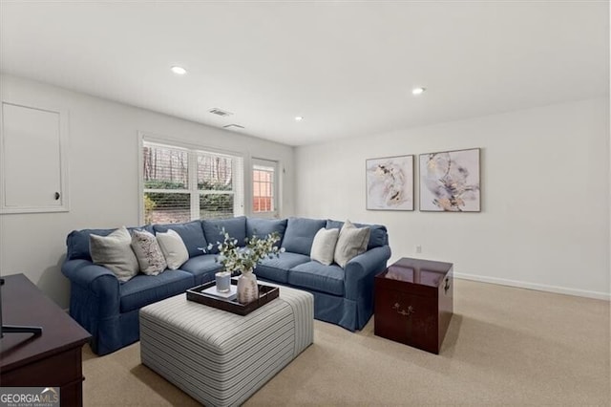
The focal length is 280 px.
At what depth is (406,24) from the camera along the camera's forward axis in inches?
72.6

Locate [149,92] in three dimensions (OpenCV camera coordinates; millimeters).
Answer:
(-1657, -1181, 2951)

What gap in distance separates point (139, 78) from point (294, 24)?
5.55ft

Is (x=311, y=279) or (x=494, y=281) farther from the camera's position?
(x=494, y=281)

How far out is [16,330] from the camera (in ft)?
3.26

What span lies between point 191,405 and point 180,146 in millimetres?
3229

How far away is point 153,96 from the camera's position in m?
3.08

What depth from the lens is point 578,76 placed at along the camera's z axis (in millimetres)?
2670

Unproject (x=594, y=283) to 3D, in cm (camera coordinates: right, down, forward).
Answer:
(342, 94, 329)

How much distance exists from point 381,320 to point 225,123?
11.1 feet

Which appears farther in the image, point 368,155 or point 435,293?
point 368,155

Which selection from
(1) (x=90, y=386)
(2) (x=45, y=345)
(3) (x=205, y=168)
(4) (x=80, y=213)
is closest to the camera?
(2) (x=45, y=345)

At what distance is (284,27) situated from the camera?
187 cm

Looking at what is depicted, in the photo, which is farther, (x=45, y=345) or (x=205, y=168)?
(x=205, y=168)

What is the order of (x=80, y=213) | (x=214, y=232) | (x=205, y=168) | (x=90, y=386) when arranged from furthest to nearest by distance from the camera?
(x=205, y=168) > (x=214, y=232) > (x=80, y=213) > (x=90, y=386)

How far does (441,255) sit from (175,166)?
13.7 ft

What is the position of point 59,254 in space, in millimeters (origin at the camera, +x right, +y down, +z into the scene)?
(-2479, 515, 2803)

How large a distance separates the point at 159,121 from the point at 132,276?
6.90ft

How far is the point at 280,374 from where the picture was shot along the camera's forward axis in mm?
1937

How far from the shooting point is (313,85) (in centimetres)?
282

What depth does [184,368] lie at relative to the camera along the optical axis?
1.74m

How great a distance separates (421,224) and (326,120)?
7.21 ft

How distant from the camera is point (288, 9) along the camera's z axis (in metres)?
1.69
